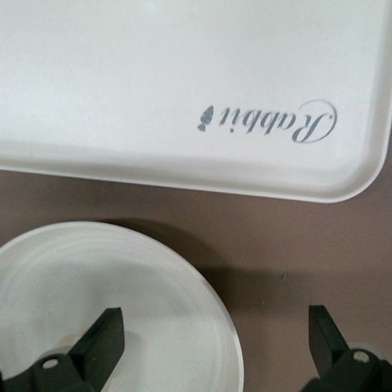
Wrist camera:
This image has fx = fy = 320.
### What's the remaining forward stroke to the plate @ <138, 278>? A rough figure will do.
5 centimeters

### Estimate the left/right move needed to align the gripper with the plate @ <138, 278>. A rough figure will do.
Left by 6 centimeters

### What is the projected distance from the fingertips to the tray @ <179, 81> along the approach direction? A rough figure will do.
5 centimeters

